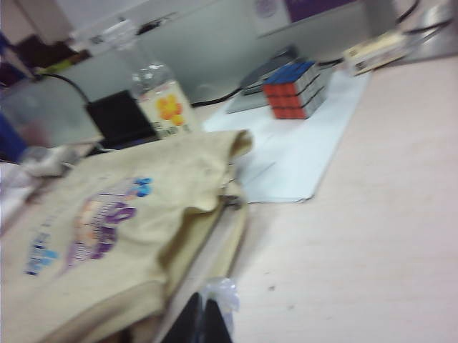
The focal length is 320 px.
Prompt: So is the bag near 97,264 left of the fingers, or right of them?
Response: Hmm, left.

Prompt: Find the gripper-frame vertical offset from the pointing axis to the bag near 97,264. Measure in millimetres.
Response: It's 193 mm down.

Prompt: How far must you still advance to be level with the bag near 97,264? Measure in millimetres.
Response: Around 186 mm forward.

